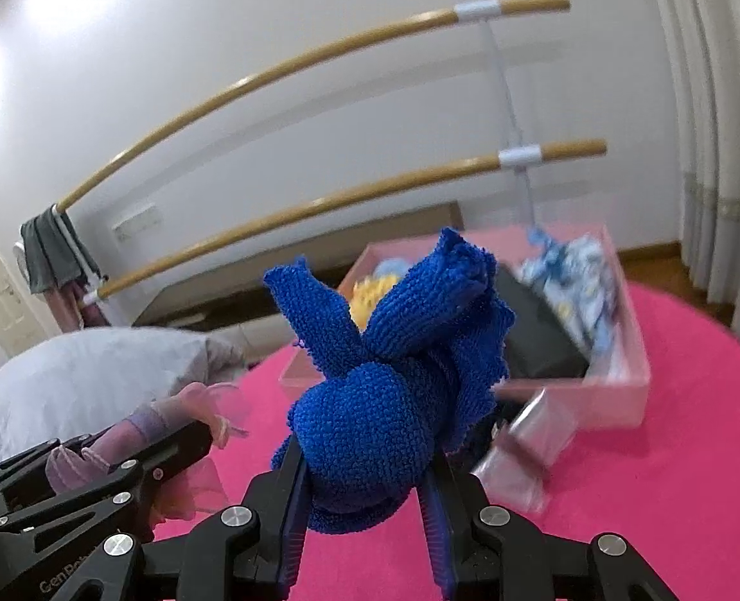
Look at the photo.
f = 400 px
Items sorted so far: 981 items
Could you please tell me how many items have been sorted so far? So far, 981 items have been sorted.
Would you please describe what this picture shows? A black gripper holds a bundled blue cloth above a bright pink surface, with a pink box of assorted items behind it and two wooden rails along the wall.
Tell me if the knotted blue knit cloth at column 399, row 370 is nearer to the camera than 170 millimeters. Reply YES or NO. YES.
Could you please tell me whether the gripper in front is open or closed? Closed around an object
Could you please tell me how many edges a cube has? 12 edges
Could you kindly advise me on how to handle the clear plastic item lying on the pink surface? Pick it up gently, without squeezing hard, so that the thin plastic doesn't get crushed.
